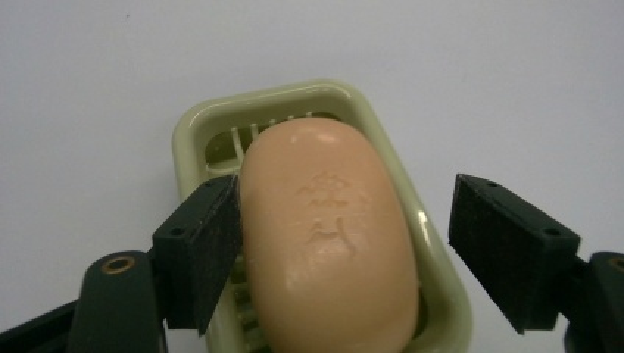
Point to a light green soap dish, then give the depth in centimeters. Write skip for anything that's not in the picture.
(193,125), 12.8 cm
